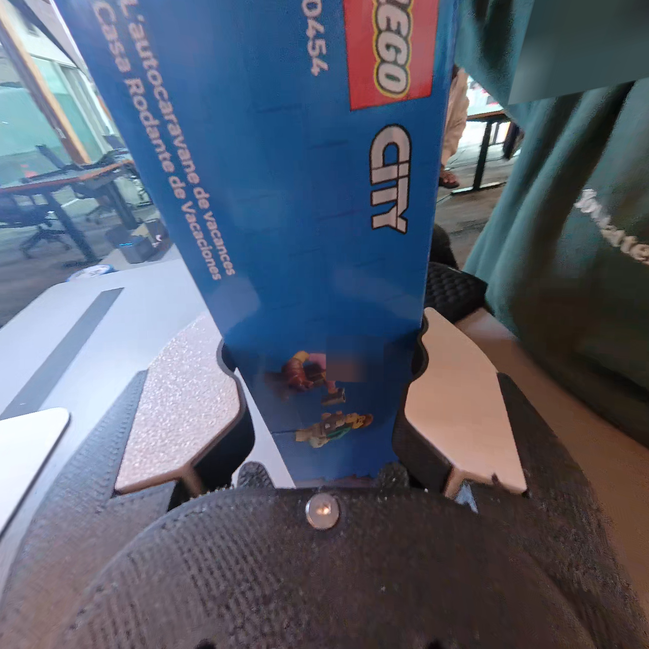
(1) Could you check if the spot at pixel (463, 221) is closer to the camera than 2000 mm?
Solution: no
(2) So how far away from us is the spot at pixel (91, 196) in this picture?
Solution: approx. 3033 mm
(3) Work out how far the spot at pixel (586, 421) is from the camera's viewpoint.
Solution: approx. 233 mm
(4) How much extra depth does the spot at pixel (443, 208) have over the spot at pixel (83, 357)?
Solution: approx. 2460 mm
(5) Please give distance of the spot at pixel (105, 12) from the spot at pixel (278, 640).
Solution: approx. 98 mm
